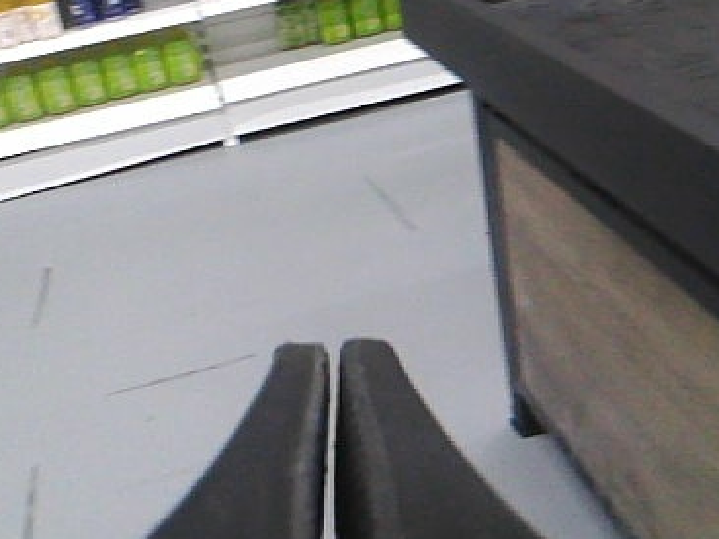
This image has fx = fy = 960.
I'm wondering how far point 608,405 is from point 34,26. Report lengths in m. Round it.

Approximately 2.1 m.

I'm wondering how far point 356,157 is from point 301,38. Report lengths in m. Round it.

Approximately 0.7 m.

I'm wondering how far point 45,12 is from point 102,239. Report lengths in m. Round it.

Approximately 0.7 m.

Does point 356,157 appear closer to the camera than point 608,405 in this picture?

No.

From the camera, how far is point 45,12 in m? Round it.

2.7 m, roughly.

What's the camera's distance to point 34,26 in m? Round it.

2.7 m.

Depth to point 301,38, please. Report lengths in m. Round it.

Close to 3.1 m.

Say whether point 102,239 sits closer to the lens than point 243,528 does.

No.

